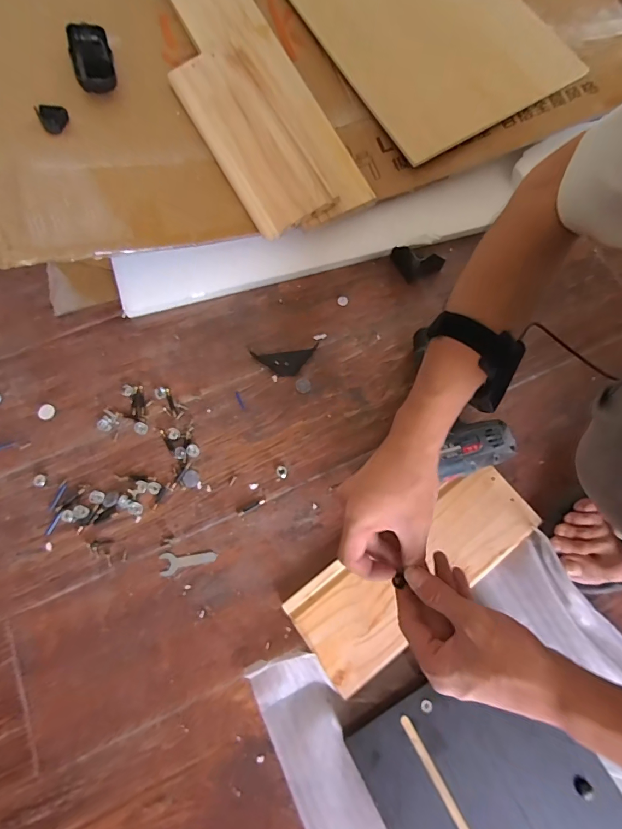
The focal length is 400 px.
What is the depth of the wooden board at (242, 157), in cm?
56.1
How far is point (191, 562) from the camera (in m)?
0.48
